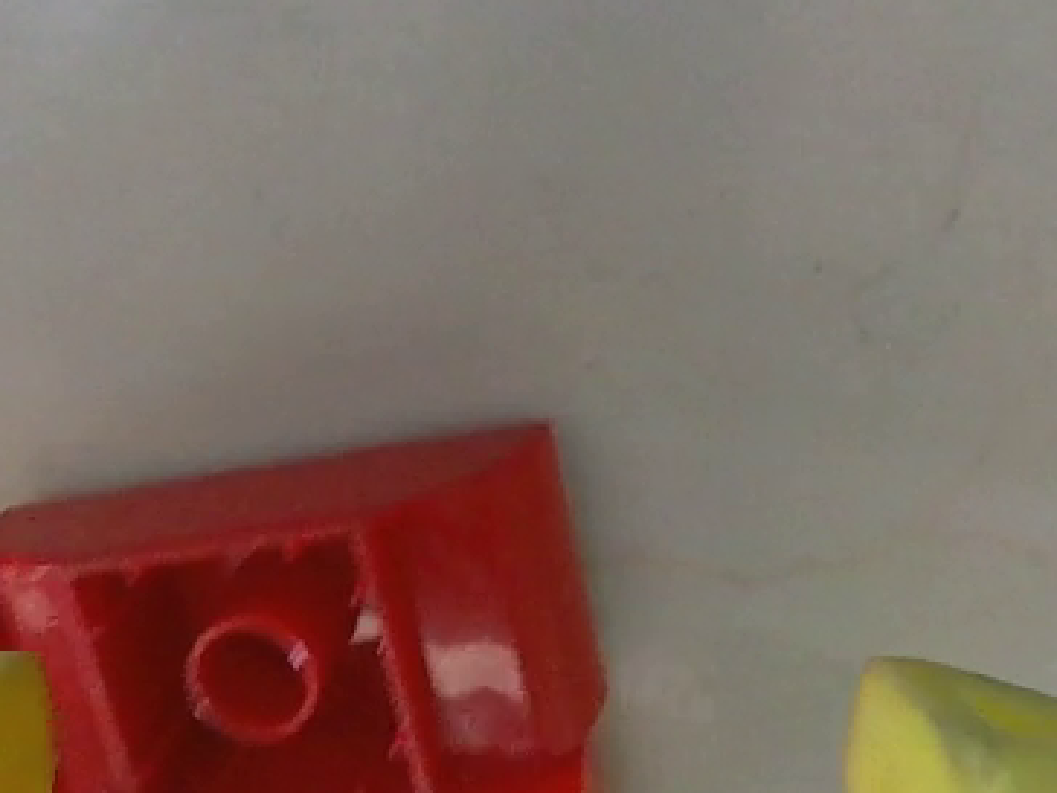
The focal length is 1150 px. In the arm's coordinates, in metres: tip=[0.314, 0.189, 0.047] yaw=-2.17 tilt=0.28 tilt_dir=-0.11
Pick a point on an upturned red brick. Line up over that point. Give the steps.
Upturned red brick: pixel (297, 681)
Going straight down, the gripper lands at: (471, 625)
Gap right in the image ≈ -0.017 m
Gap up in the image ≈ -0.008 m
Image right, in the arm's axes = (cos(yaw), sin(yaw)) = (cos(-2.17), sin(-2.17)) = (-0.564, -0.826)
Image up, in the arm's axes = (-sin(yaw), cos(yaw)) = (0.826, -0.564)
Move = gap right · image right + gap up · image up = -0.017 · (-0.564, -0.826) + (-0.008) · (0.826, -0.564) = (0.003, 0.019) m
New position = tip + move = (0.314, 0.189) + (0.003, 0.019) = (0.317, 0.208) m
Length of the move = √(0.003² + 0.019²) = 0.019 m
Lined up before moving (within 0.02 m)? 0.019 < 0.02, so yes
